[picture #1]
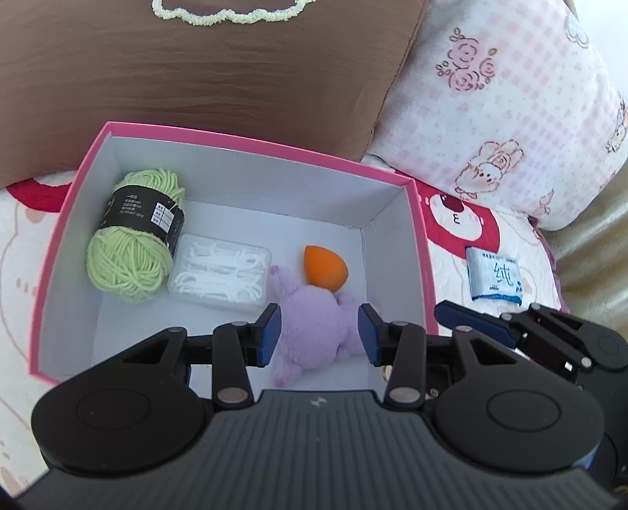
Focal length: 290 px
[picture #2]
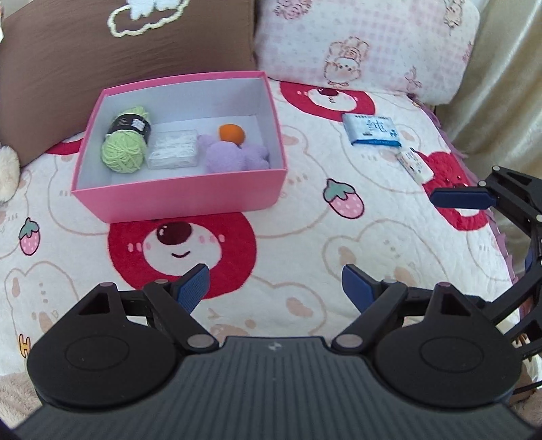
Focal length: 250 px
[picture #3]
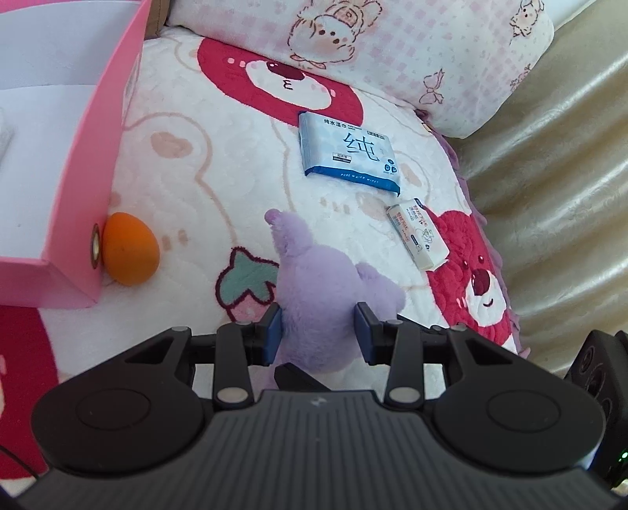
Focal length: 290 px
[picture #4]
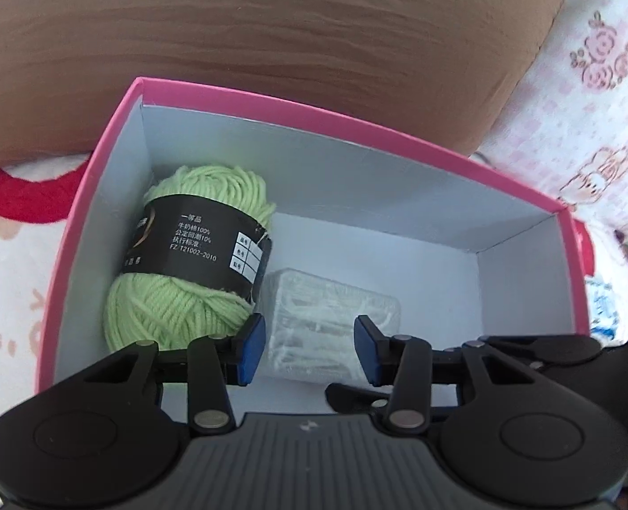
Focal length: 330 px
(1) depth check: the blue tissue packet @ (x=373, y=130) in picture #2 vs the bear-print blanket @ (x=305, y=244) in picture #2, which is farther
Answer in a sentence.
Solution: The blue tissue packet is more distant.
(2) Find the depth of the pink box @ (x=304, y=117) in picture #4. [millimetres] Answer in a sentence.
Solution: The depth is 147 millimetres.
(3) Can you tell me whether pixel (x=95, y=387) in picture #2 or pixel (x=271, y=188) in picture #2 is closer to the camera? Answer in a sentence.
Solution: Pixel (x=95, y=387) in picture #2 is nearer.
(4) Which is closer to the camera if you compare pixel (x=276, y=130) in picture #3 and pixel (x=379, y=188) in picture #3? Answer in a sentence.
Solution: Pixel (x=276, y=130) in picture #3 is the nearer one.
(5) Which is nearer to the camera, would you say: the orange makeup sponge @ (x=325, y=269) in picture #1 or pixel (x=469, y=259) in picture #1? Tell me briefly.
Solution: The orange makeup sponge @ (x=325, y=269) in picture #1, I think.
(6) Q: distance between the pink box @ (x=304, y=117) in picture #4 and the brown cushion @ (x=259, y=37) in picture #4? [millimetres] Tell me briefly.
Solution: Approximately 60 millimetres.
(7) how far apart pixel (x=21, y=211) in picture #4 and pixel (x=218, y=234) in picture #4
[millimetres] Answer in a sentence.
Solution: That's roughly 178 millimetres.
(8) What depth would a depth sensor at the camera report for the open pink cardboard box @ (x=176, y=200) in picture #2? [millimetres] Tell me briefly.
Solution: Approximately 313 millimetres.
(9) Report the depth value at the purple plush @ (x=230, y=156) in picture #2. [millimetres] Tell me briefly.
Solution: Maybe 374 millimetres.
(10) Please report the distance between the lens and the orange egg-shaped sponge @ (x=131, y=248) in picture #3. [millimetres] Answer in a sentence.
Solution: It's 149 millimetres away.
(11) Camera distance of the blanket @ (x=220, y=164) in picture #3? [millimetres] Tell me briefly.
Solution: Looks like 229 millimetres.
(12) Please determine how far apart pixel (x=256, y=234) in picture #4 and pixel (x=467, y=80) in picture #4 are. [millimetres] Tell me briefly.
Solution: approx 182 millimetres
